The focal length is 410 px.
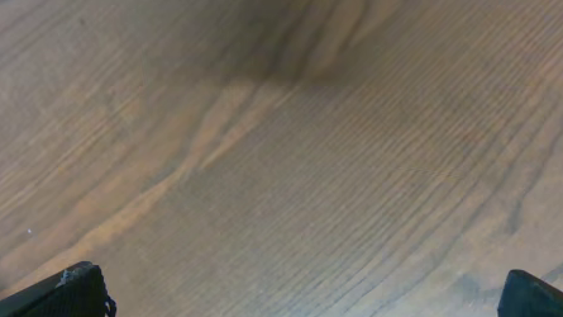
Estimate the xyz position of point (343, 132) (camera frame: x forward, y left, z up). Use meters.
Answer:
(0.310, -0.047, 0.020)

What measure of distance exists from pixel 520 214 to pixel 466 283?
61mm

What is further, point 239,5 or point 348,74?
point 239,5

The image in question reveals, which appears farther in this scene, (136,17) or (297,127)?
(136,17)

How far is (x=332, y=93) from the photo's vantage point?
1.036 feet

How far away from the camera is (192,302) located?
0.31 meters

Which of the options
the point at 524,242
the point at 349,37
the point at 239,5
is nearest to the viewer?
the point at 524,242

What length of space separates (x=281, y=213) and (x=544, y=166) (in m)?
0.19

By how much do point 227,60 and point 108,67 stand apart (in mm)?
106

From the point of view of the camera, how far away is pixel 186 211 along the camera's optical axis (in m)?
0.33

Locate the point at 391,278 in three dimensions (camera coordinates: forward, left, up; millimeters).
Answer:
(291, -79, -85)

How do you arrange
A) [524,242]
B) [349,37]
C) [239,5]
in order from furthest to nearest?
[239,5] → [349,37] → [524,242]

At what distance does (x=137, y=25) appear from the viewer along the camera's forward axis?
1.164 ft

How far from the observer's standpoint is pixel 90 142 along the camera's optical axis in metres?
0.35

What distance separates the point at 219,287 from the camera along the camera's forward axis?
0.31 meters

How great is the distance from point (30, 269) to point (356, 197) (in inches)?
10.61

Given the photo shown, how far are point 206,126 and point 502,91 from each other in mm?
226

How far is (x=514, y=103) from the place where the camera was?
290 millimetres

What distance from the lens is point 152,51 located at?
0.35 m

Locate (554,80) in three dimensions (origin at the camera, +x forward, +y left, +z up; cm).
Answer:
(28.7, -19.8, 5.6)

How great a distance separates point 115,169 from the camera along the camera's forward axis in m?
0.34

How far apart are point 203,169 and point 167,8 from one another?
143mm

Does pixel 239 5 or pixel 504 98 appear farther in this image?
pixel 239 5
